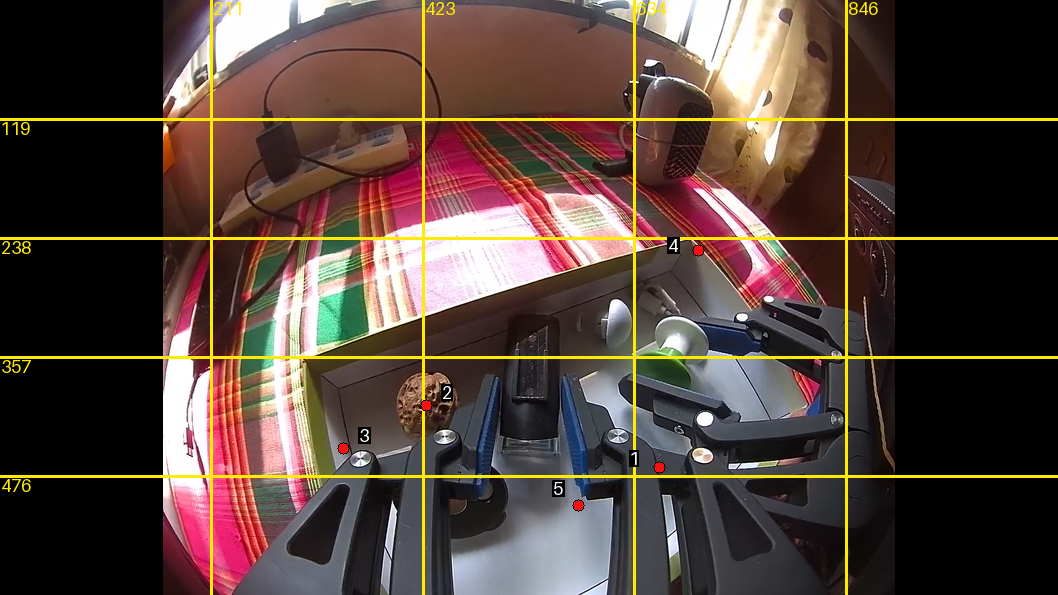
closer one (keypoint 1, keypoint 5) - Keypoint 1
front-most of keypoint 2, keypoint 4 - Keypoint 2
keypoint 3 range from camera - 9.9 centimeters
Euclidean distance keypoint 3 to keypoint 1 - 13.0 centimeters
